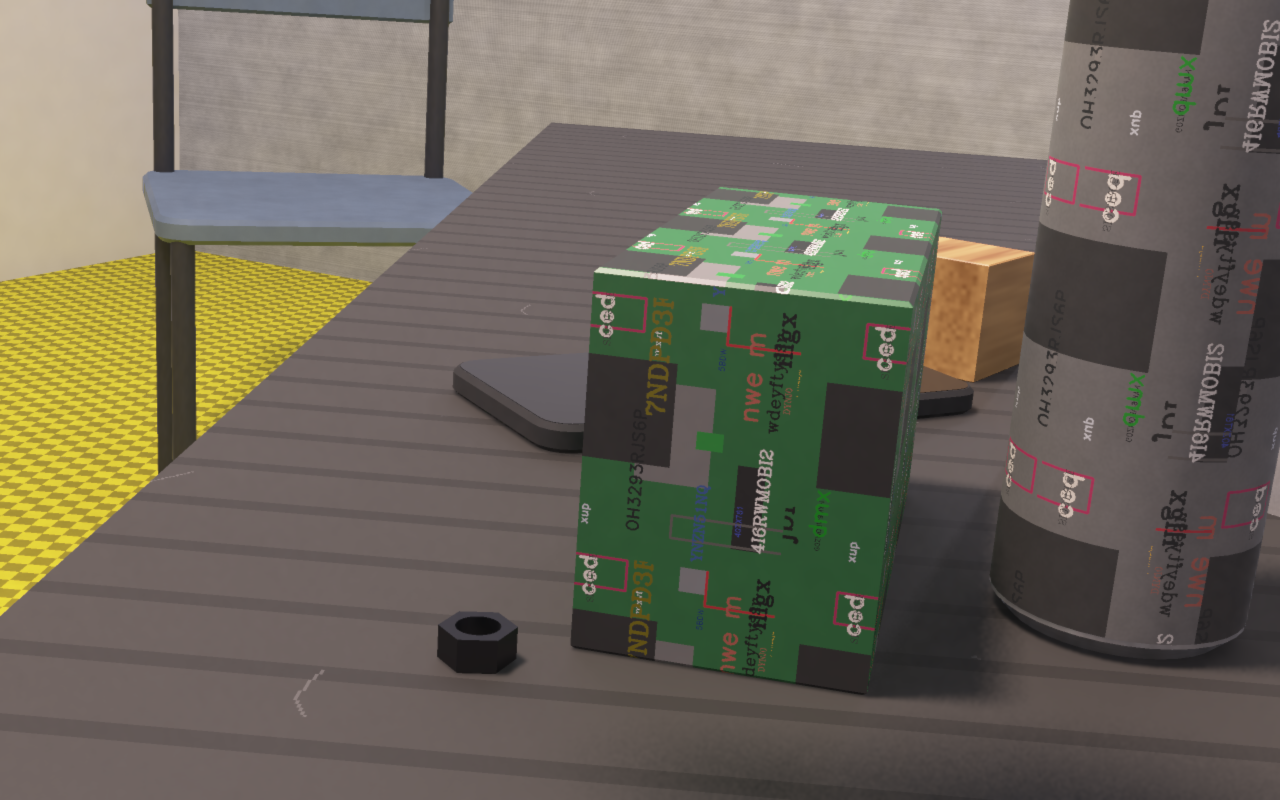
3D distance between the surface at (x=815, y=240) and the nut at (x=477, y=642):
11.0 centimeters
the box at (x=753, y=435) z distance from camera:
27.9 centimeters
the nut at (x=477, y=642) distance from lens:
28.3 centimeters
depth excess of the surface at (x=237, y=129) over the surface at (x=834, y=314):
357.5 centimeters
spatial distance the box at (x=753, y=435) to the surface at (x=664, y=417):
1.7 centimeters
